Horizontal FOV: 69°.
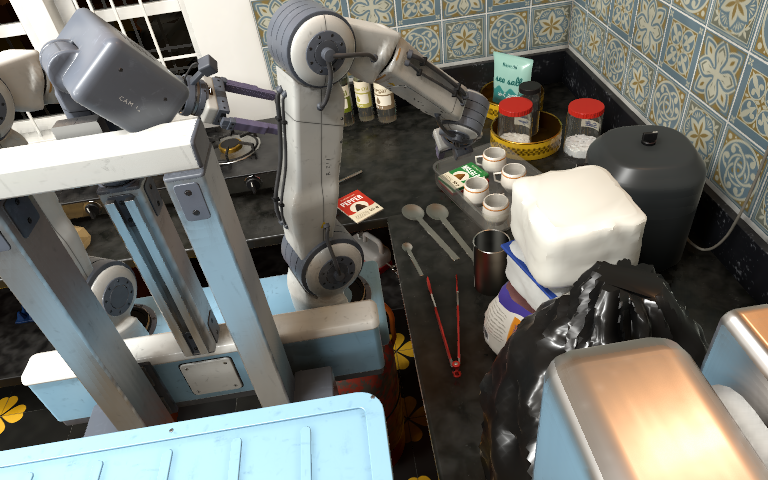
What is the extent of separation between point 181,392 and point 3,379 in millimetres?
1316

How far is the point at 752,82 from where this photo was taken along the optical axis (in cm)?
109.1

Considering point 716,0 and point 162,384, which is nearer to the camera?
point 162,384

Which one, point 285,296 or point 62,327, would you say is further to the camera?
point 285,296

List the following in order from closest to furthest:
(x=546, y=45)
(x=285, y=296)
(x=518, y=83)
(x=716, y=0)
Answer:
(x=285, y=296)
(x=716, y=0)
(x=518, y=83)
(x=546, y=45)

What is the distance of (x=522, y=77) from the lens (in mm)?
1789

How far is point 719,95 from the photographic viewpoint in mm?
1195

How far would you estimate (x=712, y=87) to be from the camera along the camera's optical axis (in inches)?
47.78

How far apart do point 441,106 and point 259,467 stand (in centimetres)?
53.4

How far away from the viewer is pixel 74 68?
20.25 inches

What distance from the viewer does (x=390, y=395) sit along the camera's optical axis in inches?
62.20

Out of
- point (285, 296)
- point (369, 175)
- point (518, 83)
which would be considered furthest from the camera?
point (518, 83)

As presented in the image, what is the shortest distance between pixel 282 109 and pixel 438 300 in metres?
0.667

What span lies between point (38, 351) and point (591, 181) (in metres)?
1.818

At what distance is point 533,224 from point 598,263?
0.179 m

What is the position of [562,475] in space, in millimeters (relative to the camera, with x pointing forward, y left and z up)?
(190, -61, -80)

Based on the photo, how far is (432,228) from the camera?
1456 millimetres

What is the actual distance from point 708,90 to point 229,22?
1367mm

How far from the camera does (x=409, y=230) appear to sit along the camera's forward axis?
1461mm

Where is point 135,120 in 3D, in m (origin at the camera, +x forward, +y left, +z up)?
(0.534, 0.238, 0.114)

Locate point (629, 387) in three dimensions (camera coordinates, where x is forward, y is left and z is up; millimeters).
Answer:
(178, -79, -47)

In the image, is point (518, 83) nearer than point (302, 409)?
No

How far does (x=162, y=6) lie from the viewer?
1.784 meters
